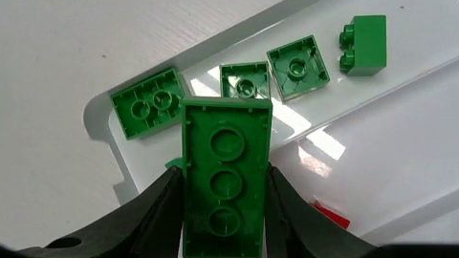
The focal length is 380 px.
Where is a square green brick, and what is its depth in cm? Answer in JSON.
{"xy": [242, 80], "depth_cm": 23.9}
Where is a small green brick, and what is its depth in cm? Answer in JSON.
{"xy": [362, 37], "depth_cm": 22.7}
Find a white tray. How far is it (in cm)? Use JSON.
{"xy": [448, 139], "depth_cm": 25.0}
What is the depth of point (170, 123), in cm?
24.9
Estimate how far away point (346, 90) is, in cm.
25.7
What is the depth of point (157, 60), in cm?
27.3
